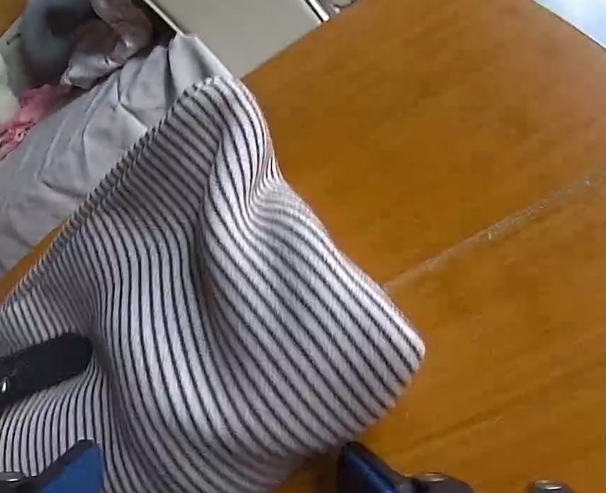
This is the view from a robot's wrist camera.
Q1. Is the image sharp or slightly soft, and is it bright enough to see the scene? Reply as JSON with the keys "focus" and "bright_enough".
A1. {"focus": "slightly soft", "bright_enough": true}

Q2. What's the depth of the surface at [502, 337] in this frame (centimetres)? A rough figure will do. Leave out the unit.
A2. 16

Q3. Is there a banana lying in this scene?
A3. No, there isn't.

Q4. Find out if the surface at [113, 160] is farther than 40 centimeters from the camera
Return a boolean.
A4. true

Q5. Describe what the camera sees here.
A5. A piece of striped fabric in black and white is bunched up on a brown wooden surface, with parts of the gripper at the bottom and left edges. In the upper left there is grey cloth with some pink and dark soft-looking items on it.

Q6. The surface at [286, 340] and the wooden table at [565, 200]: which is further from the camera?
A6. wooden table at [565, 200]

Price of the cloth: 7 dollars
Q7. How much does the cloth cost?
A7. The cloth costs 7 dollars.

